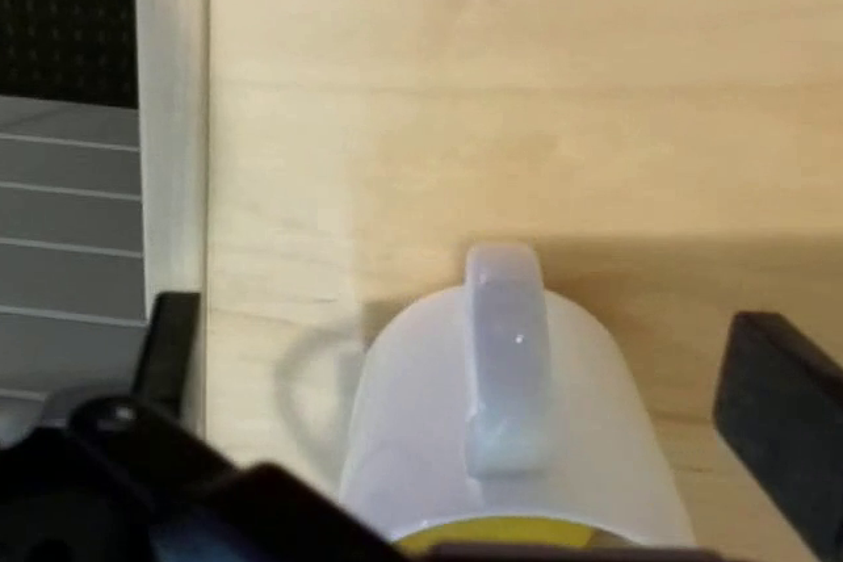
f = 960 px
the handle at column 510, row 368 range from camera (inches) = 9
